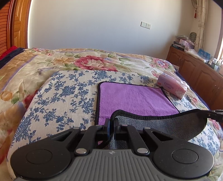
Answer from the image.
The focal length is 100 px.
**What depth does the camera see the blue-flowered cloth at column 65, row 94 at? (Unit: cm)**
I'd estimate 30.5cm.

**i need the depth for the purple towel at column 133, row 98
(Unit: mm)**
It's 344mm away.

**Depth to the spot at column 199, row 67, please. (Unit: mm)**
That's 973mm.

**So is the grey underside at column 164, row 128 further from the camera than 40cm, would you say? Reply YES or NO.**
NO

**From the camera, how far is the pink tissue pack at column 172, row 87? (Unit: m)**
Its depth is about 0.431m.

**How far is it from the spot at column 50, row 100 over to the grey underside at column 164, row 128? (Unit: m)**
Roughly 0.306m.

